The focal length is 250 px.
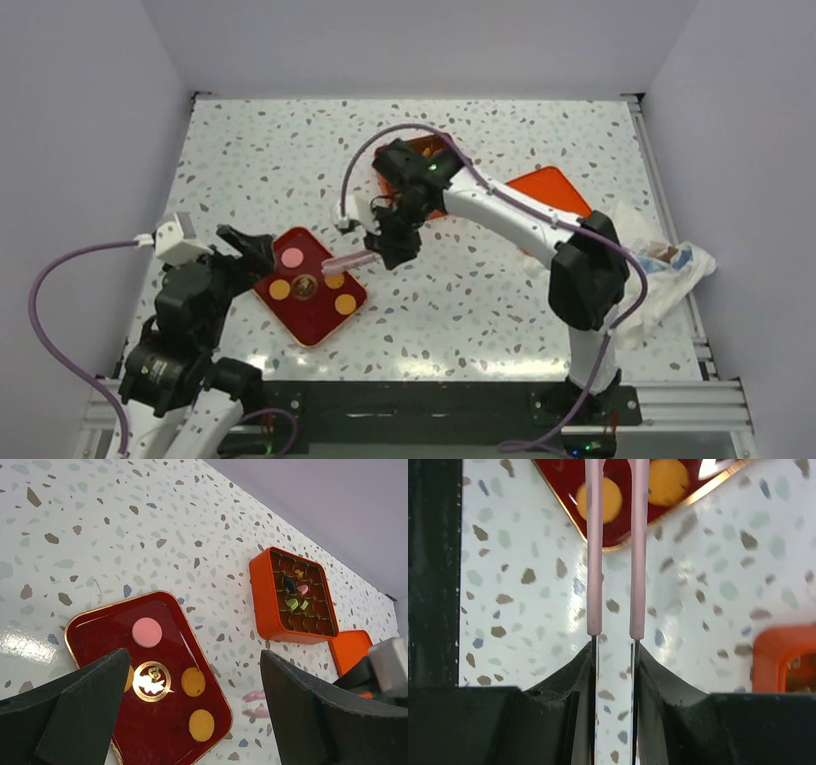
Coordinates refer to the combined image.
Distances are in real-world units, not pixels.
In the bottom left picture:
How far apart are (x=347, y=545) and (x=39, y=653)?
815mm

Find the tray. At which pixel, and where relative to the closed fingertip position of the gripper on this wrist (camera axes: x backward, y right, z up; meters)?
(103, 631), offset (-0.191, -0.136, 0.001)

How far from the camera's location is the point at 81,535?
368 mm

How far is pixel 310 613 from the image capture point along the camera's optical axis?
53.6cm

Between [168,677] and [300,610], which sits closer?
[168,677]

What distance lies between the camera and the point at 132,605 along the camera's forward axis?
0.372 m

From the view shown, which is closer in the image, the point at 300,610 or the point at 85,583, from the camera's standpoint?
the point at 85,583

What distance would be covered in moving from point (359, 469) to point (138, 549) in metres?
0.531

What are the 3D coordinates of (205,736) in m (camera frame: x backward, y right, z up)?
(-0.353, -0.004, -0.175)

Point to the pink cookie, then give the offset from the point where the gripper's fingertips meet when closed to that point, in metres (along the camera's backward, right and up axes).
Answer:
[147,632], offset (-0.217, -0.081, -0.002)

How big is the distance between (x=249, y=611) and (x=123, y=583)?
0.247m

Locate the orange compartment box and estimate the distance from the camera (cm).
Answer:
(263, 593), 48.7 cm

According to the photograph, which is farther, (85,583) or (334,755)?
(85,583)

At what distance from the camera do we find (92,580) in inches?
13.95

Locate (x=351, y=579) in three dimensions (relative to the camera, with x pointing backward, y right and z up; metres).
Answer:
(-0.771, 0.449, 0.109)

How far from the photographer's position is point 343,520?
67.9 centimetres

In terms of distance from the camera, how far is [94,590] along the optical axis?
35.1 cm

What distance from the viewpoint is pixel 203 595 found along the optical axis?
45.0 centimetres

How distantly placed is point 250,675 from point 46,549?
37.3cm

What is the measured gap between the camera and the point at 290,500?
2.166 feet
